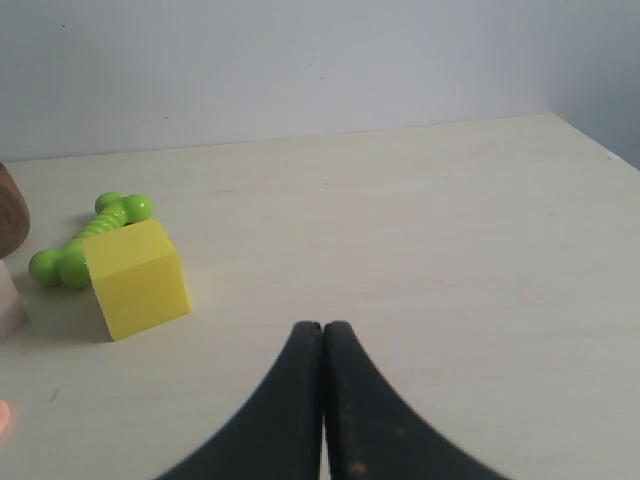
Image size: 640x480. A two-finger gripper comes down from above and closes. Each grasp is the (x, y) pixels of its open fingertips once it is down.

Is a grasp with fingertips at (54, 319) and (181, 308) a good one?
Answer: No

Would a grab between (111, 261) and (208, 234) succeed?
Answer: No

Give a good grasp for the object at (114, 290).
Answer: [[80, 295], [187, 259]]

